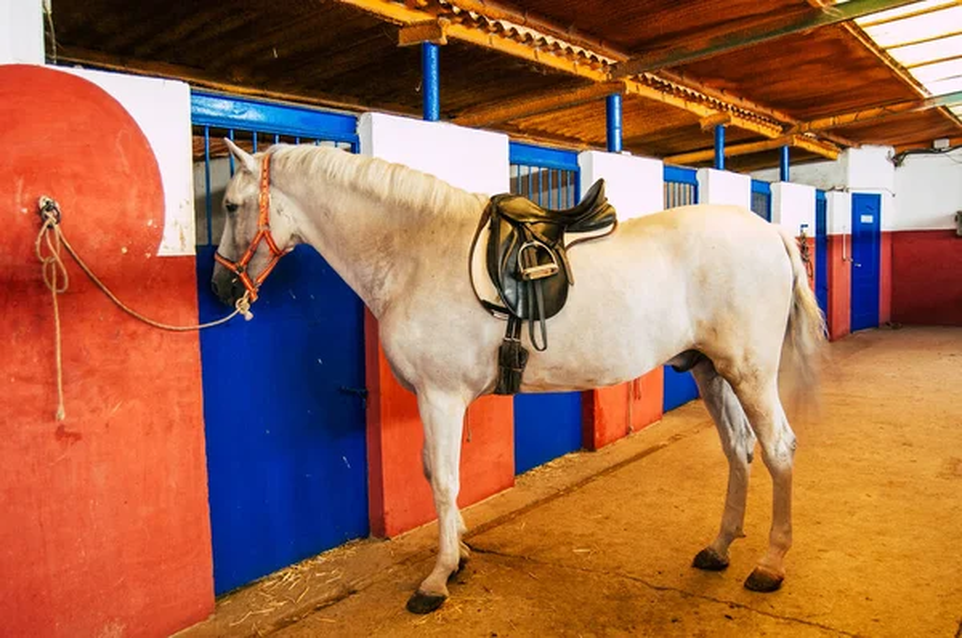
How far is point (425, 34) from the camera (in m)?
3.417
